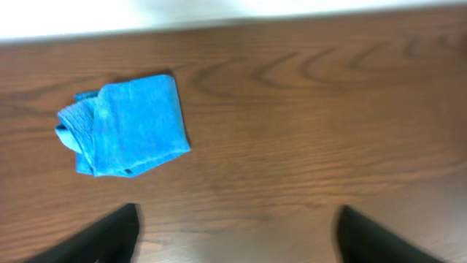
Give the straight-line distance between the cloth at (120, 127) and the tool tip.
A: 44 cm B: 31 cm C: 62 cm
-> B
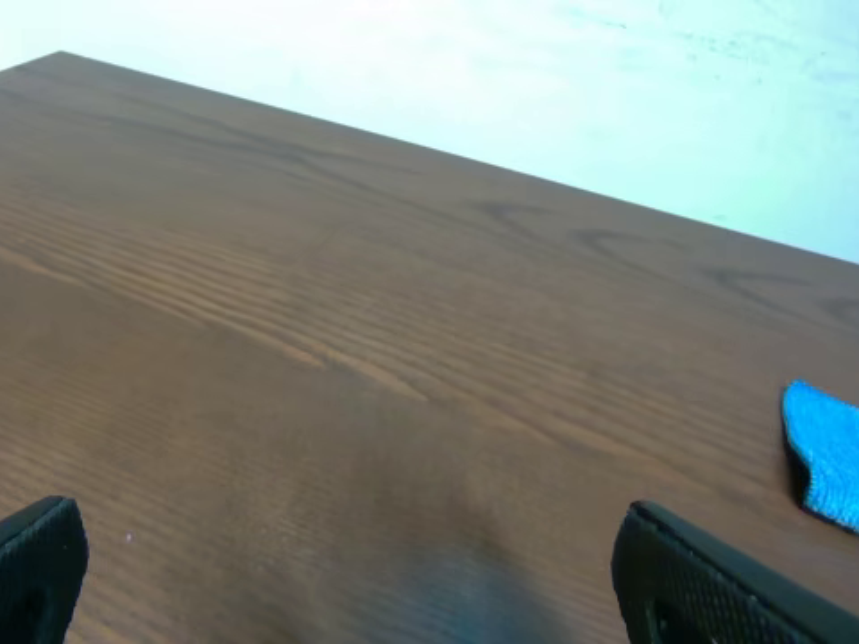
Give the straight-line distance between the cloth at (850, 446) and the tool tip.
A: 21 cm B: 38 cm C: 70 cm
-> B
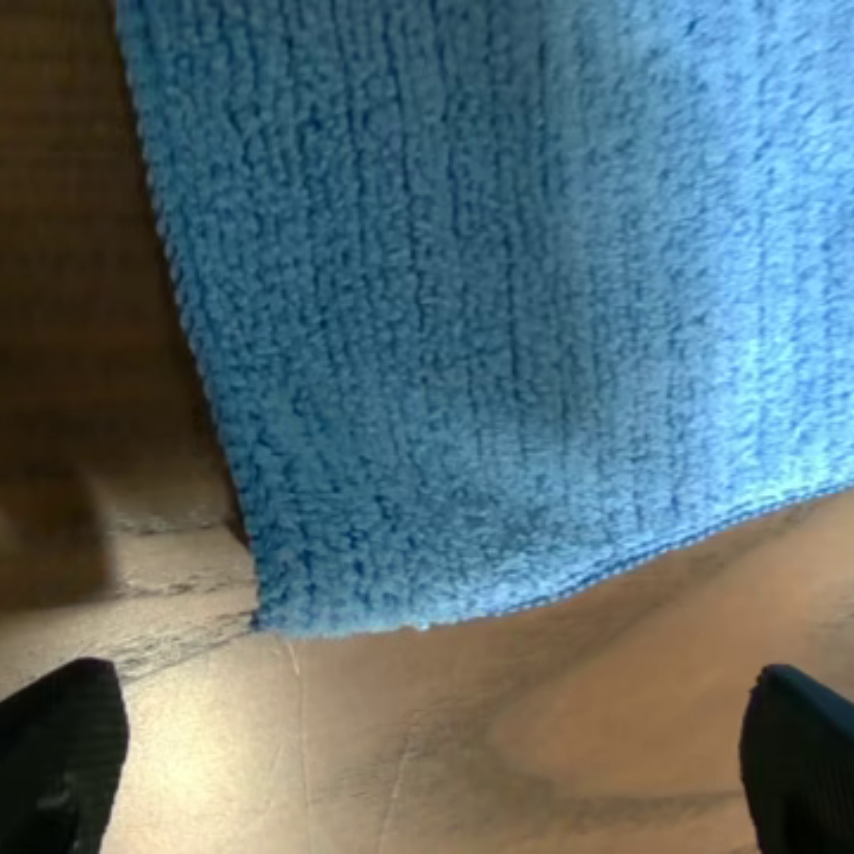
Give the straight-line distance between the cloth at (644, 264) and the tool tip.
A: 5 cm B: 8 cm C: 4 cm
-> B
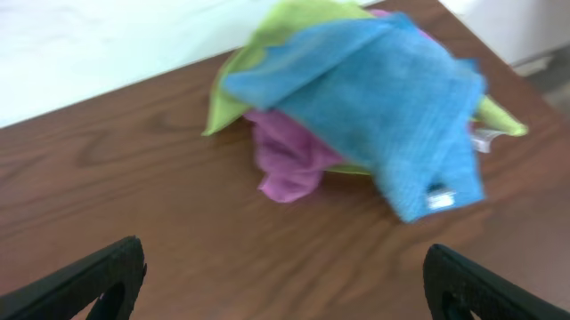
Give the straight-line distance between the small white tag at (484, 136) and the tool tip.
A: 12 cm B: 27 cm
-> B
